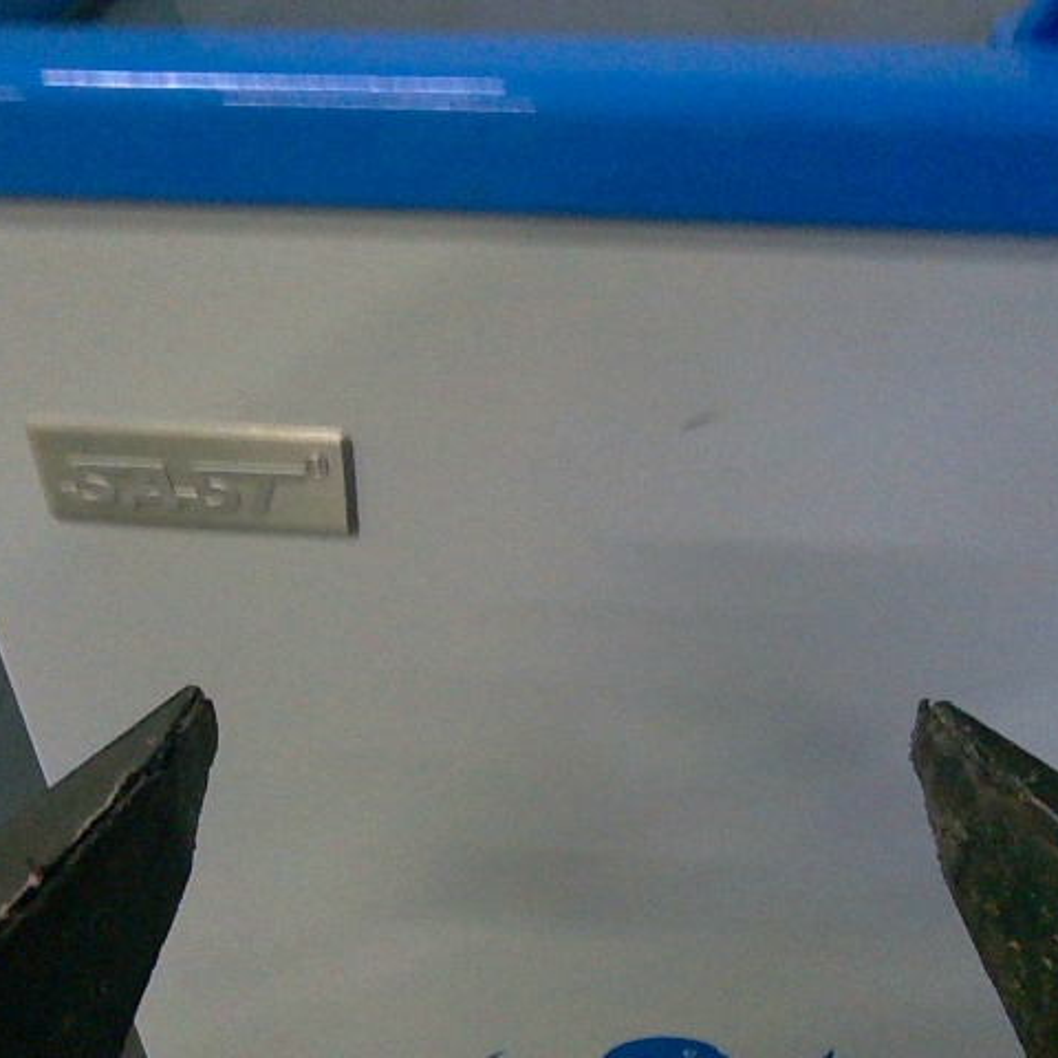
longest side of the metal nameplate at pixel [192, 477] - 3.2 inches.
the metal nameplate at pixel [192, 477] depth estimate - 8.5 inches.
